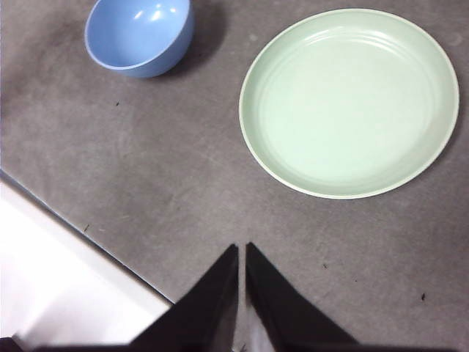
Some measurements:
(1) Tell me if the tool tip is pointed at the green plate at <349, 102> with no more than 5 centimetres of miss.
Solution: no
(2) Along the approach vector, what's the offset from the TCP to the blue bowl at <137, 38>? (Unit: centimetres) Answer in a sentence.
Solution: The forward distance from the fingertips along the approach axis to the blue bowl at <137, 38> is 36.5 centimetres.
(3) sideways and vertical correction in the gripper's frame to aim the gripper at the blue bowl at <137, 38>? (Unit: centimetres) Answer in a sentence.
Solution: To line the gripper up with the blue bowl at <137, 38> in its own frame, it should move 13.5 centimetres left and 8.1 centimetres up.
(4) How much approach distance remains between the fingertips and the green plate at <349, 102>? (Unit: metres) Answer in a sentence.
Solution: Measured along the approach axis, the fingertips are short of the green plate at <349, 102> by 0.240 metres.
